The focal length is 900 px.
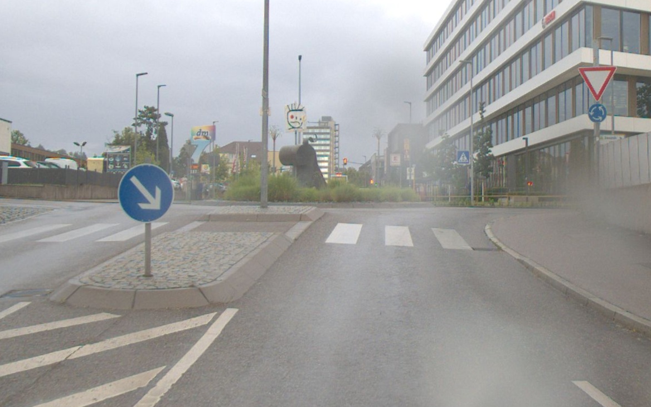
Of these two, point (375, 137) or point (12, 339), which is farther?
point (375, 137)

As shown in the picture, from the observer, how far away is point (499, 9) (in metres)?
11.8

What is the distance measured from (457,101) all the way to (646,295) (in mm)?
43086

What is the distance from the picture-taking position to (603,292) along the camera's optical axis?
9.96 metres

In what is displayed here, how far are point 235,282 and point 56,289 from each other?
5.95 feet

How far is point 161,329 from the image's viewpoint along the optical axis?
806 centimetres

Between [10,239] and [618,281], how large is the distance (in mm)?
6901

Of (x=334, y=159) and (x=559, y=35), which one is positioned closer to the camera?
(x=334, y=159)

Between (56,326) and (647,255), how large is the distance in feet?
28.3

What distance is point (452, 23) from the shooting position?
51551 millimetres

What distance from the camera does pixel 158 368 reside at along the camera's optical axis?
263 inches

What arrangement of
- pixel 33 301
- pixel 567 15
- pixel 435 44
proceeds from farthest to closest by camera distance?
pixel 435 44
pixel 567 15
pixel 33 301

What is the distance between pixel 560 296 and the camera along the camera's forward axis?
33.8ft

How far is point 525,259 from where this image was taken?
13.4m

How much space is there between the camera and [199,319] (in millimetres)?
9596

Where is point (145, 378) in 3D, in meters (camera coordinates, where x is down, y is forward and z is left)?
(1.13, 6.32, 1.21)

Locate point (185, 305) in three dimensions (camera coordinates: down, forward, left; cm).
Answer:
(101, 956, 143)

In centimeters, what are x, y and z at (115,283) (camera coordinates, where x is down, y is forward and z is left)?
(78, 957, 215)

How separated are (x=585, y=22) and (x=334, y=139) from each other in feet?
13.9

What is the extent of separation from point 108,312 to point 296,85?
9.60 feet

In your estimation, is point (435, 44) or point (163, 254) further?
point (435, 44)

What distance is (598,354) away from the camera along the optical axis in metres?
7.30

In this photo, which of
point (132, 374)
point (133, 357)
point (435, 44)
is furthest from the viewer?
point (435, 44)
